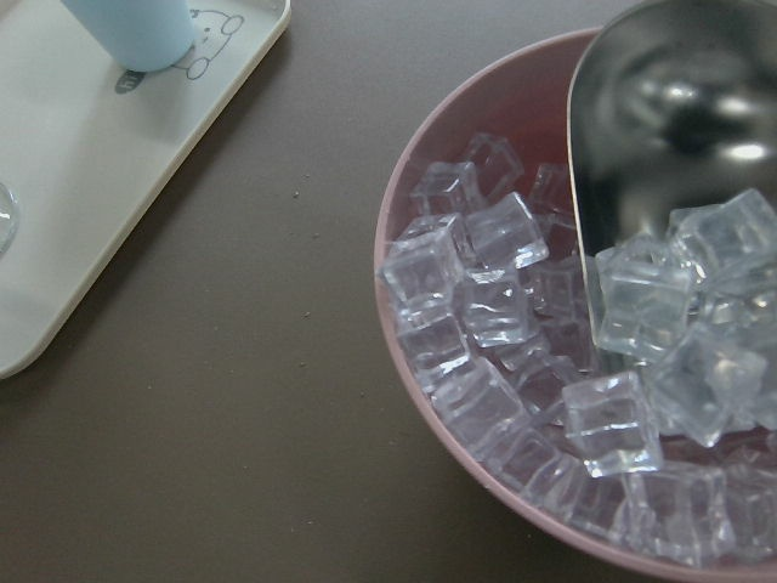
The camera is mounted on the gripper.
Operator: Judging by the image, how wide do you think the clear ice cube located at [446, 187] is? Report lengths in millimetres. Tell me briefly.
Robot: Around 21 millimetres, I'd say.
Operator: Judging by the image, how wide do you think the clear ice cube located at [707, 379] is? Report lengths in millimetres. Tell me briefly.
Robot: My estimate is 29 millimetres.
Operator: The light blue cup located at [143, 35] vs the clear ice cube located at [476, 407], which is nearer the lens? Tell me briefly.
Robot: The clear ice cube, it seems.
